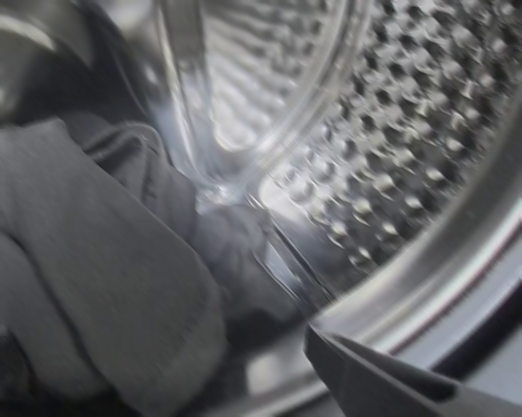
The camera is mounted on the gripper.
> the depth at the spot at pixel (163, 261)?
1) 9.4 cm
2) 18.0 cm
1
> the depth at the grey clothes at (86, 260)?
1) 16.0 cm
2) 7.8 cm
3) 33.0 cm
2
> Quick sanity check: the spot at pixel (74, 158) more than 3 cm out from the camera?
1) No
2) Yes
2
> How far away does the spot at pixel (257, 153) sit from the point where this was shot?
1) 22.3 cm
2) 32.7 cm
2
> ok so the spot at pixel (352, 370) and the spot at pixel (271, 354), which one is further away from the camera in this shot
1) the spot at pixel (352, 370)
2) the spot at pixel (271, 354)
2
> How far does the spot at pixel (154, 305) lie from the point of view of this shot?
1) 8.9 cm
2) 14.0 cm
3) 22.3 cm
1
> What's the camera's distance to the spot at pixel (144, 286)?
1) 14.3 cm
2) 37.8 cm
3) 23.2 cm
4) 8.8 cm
4
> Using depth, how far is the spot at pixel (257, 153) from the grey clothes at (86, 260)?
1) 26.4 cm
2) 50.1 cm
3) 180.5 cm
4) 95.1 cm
1
